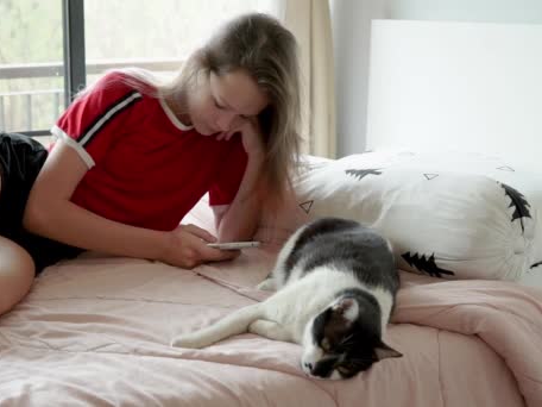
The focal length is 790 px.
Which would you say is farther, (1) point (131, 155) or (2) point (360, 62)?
(2) point (360, 62)

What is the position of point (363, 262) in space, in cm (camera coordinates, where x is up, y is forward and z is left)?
(-12, 160, -19)

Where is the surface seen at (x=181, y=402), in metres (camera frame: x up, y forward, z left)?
(-0.31, 1.21, 0.14)

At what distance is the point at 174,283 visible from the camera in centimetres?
172

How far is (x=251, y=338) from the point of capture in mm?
1466

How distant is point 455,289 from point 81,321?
743mm

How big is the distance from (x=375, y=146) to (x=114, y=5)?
1.23 meters

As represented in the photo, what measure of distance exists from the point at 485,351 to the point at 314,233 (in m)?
0.47

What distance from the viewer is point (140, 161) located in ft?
6.19

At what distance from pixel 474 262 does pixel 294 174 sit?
496mm

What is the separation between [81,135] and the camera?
5.81 feet

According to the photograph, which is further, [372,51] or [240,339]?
[372,51]

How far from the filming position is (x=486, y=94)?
2265 millimetres

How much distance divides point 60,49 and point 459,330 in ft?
6.85

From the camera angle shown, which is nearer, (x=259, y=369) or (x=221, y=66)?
(x=259, y=369)

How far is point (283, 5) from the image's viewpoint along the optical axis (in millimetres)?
2897

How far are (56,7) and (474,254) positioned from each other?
197cm

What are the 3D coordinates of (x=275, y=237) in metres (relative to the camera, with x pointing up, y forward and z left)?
(-0.09, 2.04, -0.01)

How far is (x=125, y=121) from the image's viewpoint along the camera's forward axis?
1.84 metres

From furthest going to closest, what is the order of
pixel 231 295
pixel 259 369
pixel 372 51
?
pixel 372 51 → pixel 231 295 → pixel 259 369

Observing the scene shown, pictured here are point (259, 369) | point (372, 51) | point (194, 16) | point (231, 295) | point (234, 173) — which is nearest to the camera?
point (259, 369)

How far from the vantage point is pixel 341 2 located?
9.86ft

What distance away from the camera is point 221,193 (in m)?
2.05
